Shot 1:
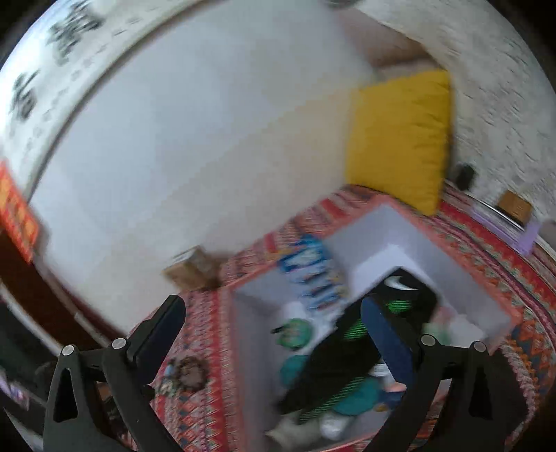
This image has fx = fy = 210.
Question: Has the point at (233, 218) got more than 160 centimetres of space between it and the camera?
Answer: No

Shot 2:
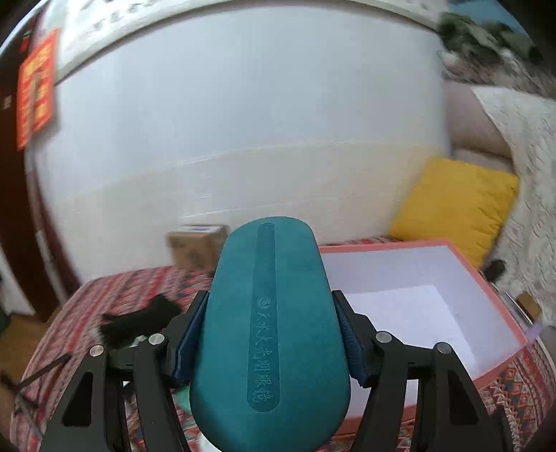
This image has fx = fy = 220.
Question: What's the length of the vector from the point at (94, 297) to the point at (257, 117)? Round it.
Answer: 75 centimetres

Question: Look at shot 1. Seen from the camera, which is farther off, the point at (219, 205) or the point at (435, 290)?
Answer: The point at (219, 205)

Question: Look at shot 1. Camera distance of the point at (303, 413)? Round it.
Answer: 23 centimetres

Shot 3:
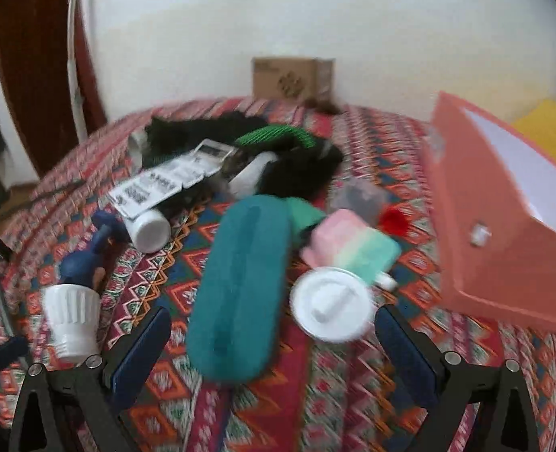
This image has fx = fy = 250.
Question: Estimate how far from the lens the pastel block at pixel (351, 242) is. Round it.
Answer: 21 centimetres

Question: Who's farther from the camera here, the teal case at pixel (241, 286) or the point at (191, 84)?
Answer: The point at (191, 84)

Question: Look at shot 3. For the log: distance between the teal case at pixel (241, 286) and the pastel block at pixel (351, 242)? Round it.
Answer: 11 centimetres

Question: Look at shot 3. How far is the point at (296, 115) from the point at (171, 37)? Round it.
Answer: 44 centimetres

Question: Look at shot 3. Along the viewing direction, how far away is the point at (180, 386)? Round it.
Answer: 14 centimetres

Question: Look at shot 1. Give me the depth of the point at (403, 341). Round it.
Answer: 7 centimetres

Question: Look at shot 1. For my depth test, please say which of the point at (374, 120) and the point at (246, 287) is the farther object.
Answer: The point at (374, 120)

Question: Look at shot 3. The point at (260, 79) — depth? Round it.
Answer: 50 centimetres

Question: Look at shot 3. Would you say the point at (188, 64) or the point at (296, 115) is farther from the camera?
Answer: The point at (188, 64)

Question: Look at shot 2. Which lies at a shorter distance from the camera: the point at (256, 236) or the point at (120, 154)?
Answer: The point at (256, 236)

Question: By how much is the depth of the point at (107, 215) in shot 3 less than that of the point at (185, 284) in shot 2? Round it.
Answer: 33 centimetres

